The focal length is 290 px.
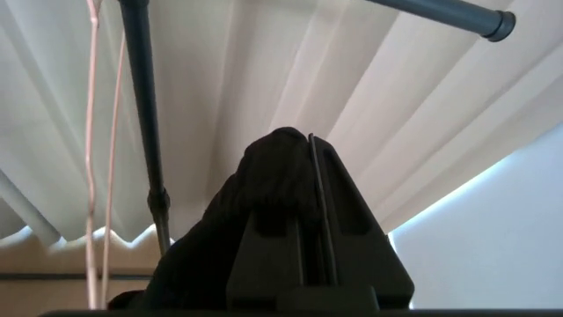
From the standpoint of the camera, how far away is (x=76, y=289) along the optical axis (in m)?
0.962

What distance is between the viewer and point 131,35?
219 millimetres

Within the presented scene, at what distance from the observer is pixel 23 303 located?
2.955 ft

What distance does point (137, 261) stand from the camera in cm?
107.2

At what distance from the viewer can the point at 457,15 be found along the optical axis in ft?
0.745

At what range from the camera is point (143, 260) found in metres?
1.082

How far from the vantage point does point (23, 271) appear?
37.14 inches
